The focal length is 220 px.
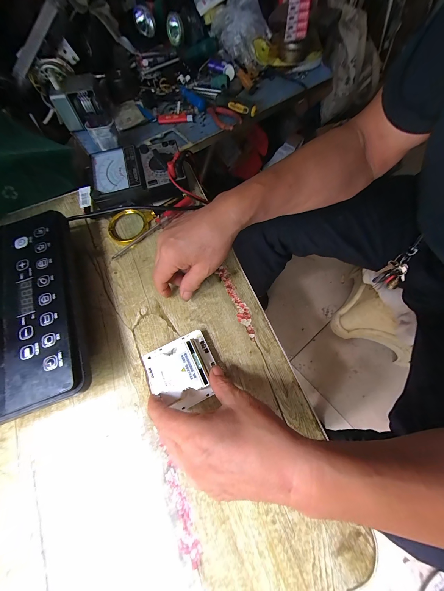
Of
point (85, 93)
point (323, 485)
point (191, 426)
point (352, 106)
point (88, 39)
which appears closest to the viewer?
point (323, 485)

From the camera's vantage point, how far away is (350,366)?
73.3cm

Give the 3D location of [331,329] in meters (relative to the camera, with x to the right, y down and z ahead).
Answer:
(0.391, 0.121, 0.789)

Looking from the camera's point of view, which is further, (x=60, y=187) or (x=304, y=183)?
(x=60, y=187)

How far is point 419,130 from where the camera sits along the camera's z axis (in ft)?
0.83

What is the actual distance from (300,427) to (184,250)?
26.3 cm

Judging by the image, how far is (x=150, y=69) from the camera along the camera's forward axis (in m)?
0.57

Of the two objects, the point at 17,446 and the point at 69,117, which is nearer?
the point at 17,446

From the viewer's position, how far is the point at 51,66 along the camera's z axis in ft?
1.61

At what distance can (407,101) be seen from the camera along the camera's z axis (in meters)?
0.24

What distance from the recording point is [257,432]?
0.588 feet

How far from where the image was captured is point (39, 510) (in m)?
0.26

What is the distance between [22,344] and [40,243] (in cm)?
14.4

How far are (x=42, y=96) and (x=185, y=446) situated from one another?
0.79 meters

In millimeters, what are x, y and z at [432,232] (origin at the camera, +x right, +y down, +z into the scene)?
(286, -85, 300)

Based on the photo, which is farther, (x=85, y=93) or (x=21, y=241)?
(x=85, y=93)

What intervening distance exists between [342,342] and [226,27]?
939 millimetres

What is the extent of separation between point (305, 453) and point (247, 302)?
20.4 cm

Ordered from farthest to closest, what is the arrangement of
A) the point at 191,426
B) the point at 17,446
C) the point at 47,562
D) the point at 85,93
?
1. the point at 85,93
2. the point at 17,446
3. the point at 47,562
4. the point at 191,426

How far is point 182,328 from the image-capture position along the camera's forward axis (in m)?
0.33

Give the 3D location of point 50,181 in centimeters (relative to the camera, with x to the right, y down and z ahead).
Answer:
(-37.5, -25.0, 48.3)

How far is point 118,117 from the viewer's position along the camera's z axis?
524 millimetres

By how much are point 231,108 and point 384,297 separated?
58.2 cm
